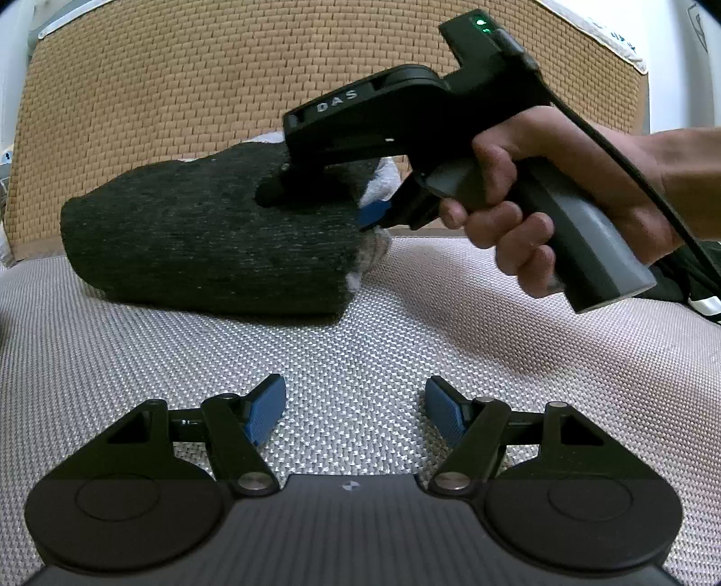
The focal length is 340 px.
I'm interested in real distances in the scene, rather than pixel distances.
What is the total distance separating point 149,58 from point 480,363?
1.737ft

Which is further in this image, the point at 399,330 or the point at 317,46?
the point at 317,46

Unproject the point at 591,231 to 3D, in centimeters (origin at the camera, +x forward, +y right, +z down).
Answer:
(11.9, 10.6, -3.1)

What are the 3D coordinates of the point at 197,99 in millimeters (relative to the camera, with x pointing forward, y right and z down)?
(340, -205, -259)

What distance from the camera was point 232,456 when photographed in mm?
66

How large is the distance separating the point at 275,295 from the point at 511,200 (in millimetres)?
149

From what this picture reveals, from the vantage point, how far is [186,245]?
199 mm

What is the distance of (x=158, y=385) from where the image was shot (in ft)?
0.52

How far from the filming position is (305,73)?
1.189 ft

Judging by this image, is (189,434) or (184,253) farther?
(184,253)

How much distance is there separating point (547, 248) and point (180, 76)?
46.1 centimetres

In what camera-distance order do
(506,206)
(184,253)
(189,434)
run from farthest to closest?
1. (184,253)
2. (506,206)
3. (189,434)

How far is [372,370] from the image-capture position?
0.594 ft

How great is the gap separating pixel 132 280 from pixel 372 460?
21.2 cm

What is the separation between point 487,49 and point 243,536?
216mm

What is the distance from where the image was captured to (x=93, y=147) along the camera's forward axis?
1.048ft

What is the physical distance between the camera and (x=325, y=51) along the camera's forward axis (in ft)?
1.17

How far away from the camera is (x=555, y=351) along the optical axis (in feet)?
0.64

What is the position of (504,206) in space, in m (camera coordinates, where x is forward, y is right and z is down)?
(0.145, 0.073, -0.045)

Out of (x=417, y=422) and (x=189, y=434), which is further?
(x=417, y=422)

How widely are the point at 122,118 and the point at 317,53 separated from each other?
0.28 meters

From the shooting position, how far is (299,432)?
140 mm

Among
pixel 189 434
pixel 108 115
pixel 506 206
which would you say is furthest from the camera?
pixel 108 115
